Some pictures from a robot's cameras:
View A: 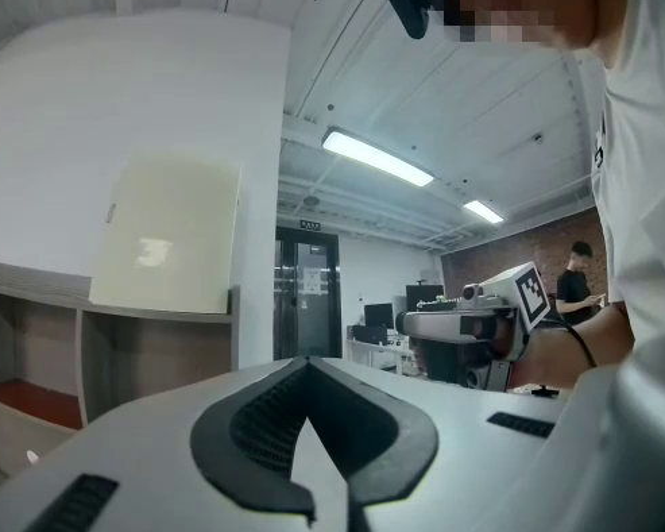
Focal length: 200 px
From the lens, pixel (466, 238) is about 454 centimetres away.
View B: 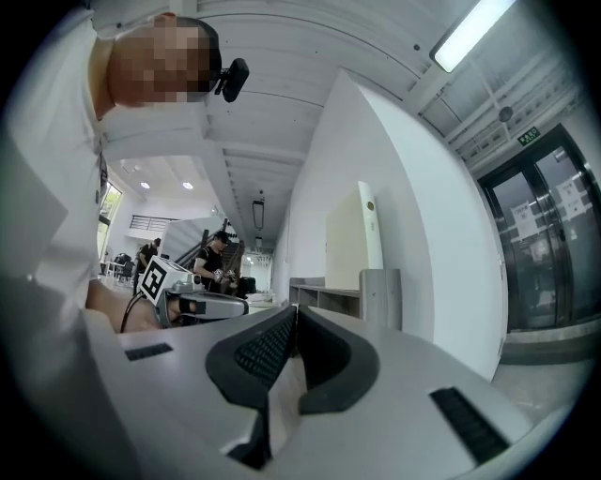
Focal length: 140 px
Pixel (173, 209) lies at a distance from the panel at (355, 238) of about 881 centimetres.
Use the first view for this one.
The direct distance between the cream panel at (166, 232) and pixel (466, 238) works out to 555 centimetres.
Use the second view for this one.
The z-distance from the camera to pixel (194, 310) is 17 centimetres.
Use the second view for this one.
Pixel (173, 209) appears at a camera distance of 587 centimetres.
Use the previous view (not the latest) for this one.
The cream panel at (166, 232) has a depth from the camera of 28 centimetres.
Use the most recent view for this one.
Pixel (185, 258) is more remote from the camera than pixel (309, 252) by 225 centimetres.
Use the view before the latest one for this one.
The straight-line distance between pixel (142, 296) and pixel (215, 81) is 75 centimetres.
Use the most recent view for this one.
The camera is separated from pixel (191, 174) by 541 centimetres.
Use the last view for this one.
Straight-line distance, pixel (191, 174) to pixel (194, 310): 785 centimetres.
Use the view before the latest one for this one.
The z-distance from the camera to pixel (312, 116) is 155 centimetres.
